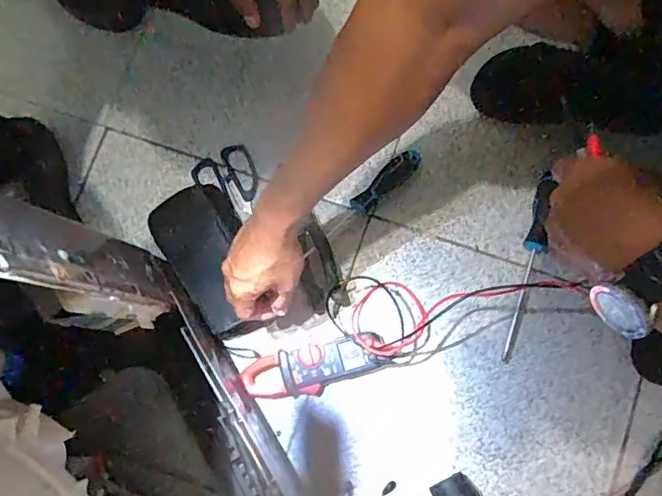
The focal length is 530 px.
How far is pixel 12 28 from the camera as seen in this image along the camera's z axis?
2.454ft

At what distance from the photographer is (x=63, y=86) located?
33.39 inches

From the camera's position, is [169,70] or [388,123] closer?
[388,123]

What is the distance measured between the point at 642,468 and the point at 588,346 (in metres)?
0.156

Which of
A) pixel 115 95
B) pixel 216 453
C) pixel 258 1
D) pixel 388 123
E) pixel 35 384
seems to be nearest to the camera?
pixel 388 123

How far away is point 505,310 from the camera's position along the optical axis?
67.7cm

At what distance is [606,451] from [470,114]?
46.6cm

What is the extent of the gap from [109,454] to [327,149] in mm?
471

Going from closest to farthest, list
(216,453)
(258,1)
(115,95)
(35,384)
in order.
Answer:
(258,1) → (35,384) → (216,453) → (115,95)

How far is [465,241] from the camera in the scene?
69.7cm

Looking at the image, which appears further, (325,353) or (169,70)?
(169,70)

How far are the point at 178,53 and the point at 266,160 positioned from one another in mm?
196

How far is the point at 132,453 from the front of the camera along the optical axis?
660 mm

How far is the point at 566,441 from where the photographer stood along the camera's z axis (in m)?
0.644

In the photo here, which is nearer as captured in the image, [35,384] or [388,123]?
[388,123]

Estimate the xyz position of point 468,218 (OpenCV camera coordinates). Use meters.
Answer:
(0.183, -0.040, 0.701)

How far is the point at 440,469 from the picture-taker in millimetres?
644

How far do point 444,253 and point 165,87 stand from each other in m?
0.450

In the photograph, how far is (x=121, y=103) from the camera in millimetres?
762

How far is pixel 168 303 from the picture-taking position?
1.850 ft

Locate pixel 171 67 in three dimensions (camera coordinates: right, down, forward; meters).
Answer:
(-0.223, -0.253, 0.754)

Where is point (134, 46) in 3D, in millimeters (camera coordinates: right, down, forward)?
(-279, -287, 768)

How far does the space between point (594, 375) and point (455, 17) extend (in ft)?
1.622
